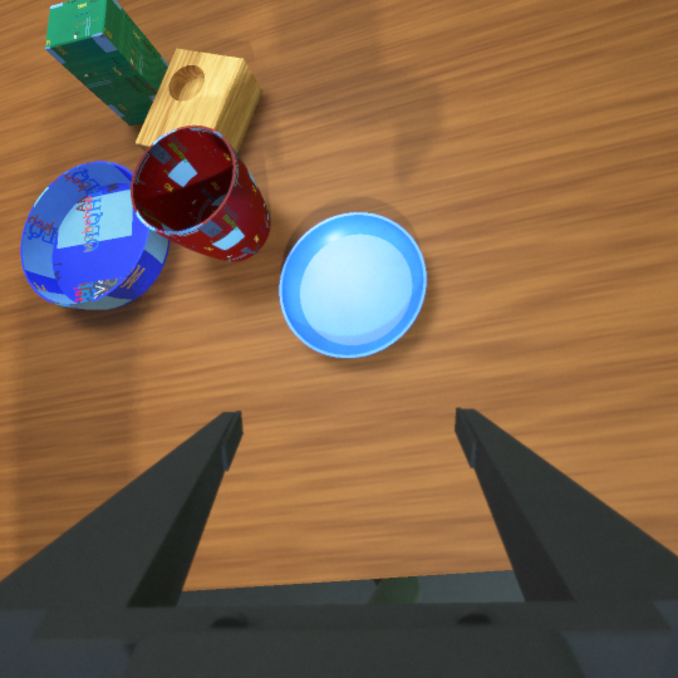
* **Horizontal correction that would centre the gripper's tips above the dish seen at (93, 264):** 24 cm
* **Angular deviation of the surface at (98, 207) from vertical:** 90°
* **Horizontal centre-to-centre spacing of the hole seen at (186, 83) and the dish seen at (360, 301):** 18 cm
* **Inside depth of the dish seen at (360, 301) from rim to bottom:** 1 cm
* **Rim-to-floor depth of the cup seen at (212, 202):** 6 cm
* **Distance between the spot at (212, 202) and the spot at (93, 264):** 10 cm
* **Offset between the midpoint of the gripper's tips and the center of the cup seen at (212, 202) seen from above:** 17 cm
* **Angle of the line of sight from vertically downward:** 19°
